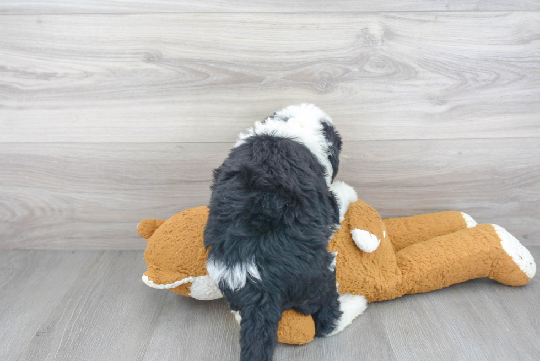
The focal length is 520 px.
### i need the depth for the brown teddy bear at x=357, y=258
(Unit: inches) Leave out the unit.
32.2

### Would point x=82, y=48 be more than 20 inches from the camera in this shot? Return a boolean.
True

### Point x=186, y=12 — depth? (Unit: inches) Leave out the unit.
35.8

